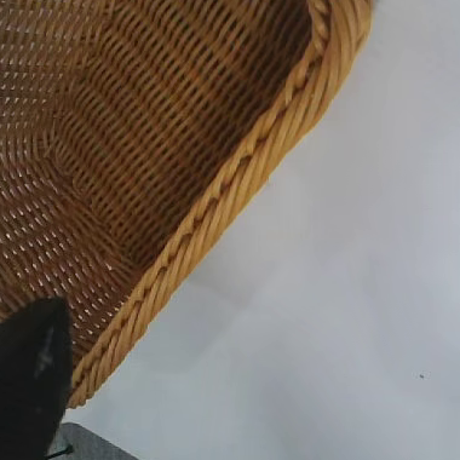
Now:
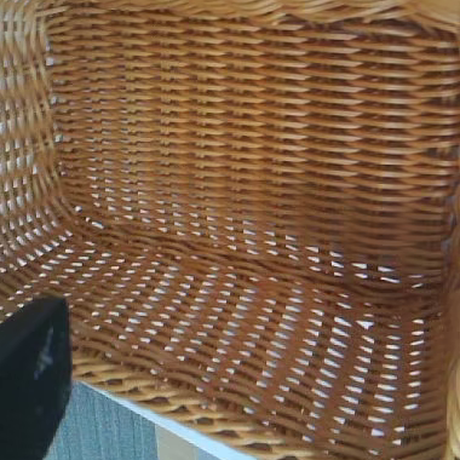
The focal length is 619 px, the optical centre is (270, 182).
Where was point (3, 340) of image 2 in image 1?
on the gripper
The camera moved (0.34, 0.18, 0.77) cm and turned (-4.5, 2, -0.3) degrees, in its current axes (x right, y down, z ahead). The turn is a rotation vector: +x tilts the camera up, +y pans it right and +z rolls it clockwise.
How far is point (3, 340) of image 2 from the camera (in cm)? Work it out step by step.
In image 1: it moves with the camera, so can't triangulate
Depth by eye ≈ 9.8 cm
